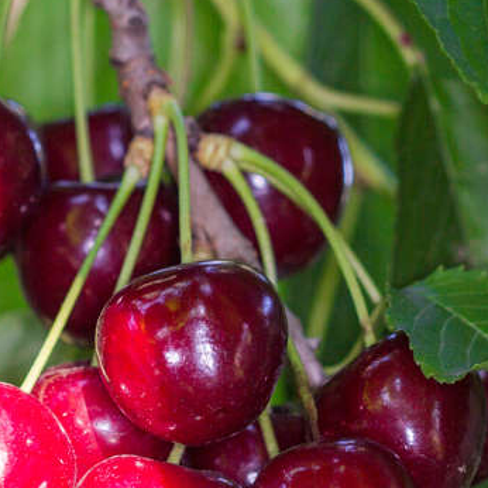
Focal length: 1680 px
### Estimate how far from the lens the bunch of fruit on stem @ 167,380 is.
The estimated depth of the bunch of fruit on stem @ 167,380 from the camera is 20.3 centimetres.

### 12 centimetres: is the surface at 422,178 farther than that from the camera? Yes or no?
Yes.

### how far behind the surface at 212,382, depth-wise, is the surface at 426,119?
The front-to-back separation from the surface at 212,382 back to the surface at 426,119 is 9.0 centimetres.

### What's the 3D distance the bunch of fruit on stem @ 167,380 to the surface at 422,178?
Going straight from the bunch of fruit on stem @ 167,380 to the surface at 422,178 covers 10.5 centimetres.

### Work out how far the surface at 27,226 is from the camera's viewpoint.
The depth of the surface at 27,226 is 24.7 centimetres.

